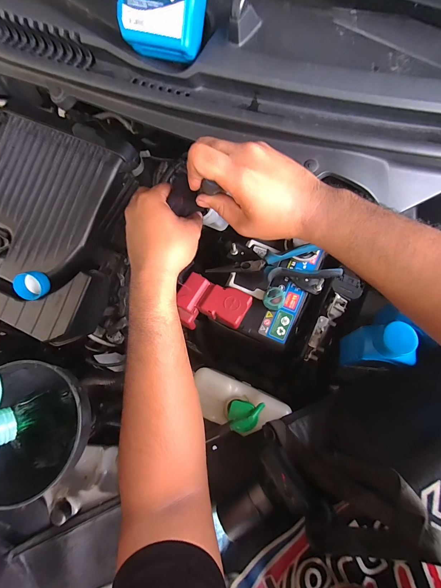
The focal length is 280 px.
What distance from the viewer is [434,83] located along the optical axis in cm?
26.4

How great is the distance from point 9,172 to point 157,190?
30.8 cm

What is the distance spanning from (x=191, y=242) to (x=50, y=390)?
9.68 inches

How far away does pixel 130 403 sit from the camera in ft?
0.917

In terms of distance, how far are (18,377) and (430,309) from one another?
42.7 cm

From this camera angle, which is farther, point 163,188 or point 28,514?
point 28,514

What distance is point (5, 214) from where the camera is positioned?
0.463 metres

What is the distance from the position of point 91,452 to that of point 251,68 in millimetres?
516

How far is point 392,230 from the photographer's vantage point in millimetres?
225

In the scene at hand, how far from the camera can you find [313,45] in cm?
28.1

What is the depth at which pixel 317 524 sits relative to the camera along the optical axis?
289mm

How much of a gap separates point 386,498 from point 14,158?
0.681 m

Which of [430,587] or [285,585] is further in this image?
[285,585]

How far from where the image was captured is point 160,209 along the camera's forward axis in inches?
12.27

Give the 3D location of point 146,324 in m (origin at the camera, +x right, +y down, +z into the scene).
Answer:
(-0.073, 0.032, 0.282)

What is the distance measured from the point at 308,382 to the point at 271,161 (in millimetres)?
447

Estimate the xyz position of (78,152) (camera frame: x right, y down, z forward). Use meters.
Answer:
(-0.215, -0.212, 0.445)

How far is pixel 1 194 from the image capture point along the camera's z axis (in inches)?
18.33

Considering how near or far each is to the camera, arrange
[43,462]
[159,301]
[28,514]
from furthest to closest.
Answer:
[28,514] → [43,462] → [159,301]

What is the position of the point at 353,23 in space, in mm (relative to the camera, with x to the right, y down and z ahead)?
(139, -279, 297)

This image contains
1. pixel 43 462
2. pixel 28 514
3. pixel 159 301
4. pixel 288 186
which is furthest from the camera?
pixel 28 514

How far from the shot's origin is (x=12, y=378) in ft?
1.050

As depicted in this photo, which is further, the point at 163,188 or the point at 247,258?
the point at 247,258
